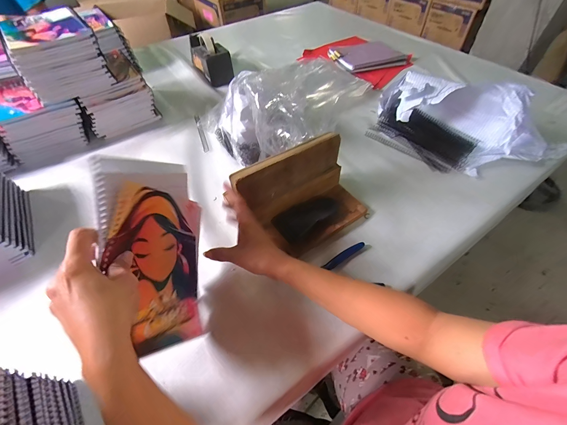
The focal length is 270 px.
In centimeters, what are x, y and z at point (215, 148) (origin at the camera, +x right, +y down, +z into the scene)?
(-16.5, -15.6, 64.9)

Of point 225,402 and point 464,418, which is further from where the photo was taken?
point 225,402

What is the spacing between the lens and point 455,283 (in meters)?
1.226

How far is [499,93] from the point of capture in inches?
21.07

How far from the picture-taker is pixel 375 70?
87.0cm

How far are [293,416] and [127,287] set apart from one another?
0.737 metres

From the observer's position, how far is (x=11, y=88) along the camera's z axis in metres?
0.620

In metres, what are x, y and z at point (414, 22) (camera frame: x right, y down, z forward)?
(0.759, -1.101, 1.543)

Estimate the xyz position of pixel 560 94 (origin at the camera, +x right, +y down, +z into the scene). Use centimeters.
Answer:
(72.2, -30.9, 69.5)

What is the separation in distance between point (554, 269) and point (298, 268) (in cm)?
153.2

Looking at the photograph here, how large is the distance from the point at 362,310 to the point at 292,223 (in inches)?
7.82

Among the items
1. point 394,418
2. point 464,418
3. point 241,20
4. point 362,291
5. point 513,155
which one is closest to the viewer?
point 464,418

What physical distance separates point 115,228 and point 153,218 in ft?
0.192

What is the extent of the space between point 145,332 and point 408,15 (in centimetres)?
199.4

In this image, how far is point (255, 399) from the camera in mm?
348

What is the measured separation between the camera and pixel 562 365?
7.43 inches

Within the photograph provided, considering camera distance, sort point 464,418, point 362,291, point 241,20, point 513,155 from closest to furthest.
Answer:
point 464,418 < point 362,291 < point 513,155 < point 241,20

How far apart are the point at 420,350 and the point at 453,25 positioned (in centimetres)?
178.1

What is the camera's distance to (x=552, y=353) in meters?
0.198

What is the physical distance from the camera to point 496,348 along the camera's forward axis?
0.754 ft

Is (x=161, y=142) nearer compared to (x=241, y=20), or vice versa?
(x=161, y=142)

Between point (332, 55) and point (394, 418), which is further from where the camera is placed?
point (332, 55)

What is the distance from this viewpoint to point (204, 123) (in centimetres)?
68.8
